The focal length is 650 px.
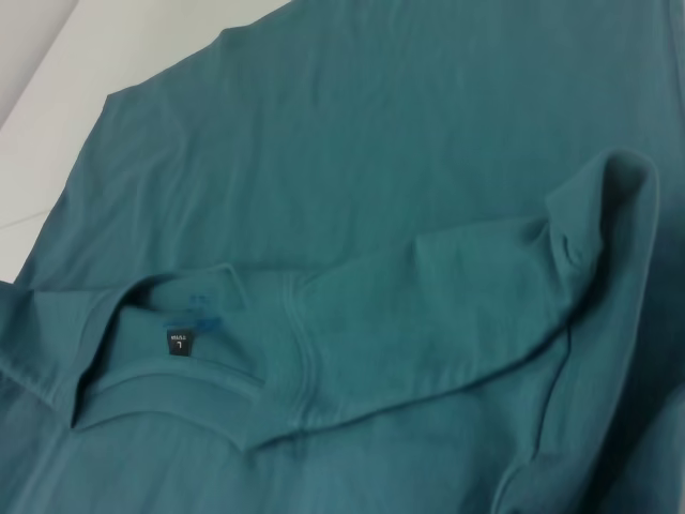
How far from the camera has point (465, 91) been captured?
1.149ft

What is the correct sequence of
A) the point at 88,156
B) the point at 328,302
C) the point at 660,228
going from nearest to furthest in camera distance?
the point at 660,228
the point at 328,302
the point at 88,156

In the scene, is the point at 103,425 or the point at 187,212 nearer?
the point at 103,425

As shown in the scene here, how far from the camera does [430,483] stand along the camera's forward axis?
23.8 cm

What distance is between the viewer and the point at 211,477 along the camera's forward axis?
306 mm

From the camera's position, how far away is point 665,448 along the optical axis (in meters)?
0.203

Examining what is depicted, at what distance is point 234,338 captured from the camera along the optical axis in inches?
13.86

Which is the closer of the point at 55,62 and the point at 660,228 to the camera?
the point at 660,228

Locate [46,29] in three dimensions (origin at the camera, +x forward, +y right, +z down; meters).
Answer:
(0.960, -0.443, -0.338)

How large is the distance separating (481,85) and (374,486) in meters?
0.212

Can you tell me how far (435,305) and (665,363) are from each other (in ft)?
0.307

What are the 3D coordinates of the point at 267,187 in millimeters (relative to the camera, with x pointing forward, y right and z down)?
(414, -52, -46)

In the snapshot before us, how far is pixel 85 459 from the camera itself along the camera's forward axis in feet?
1.214

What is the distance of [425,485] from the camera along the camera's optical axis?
23.8cm

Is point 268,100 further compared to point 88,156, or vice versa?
point 88,156

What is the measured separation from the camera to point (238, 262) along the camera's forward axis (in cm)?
38.8

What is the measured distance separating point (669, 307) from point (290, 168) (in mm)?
247

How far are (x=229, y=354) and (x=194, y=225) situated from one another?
0.127m

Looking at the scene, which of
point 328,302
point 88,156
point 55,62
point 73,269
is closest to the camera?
point 328,302

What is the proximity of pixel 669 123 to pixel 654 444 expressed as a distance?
13.3 centimetres

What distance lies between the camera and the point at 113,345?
0.417 metres

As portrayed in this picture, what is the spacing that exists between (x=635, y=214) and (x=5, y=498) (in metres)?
0.380

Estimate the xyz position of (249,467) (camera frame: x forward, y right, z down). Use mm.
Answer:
(295, -45, 94)
